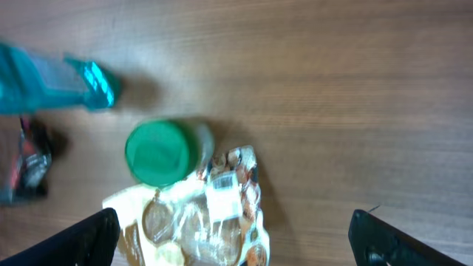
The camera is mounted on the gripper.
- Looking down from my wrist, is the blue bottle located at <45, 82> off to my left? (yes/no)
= Yes
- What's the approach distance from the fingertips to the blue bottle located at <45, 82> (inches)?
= 5.8
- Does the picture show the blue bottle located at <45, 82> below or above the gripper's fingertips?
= Above
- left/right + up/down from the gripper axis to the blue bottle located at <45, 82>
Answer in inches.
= 6.9 to the left / 0.9 up
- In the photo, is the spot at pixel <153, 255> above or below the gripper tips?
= Below
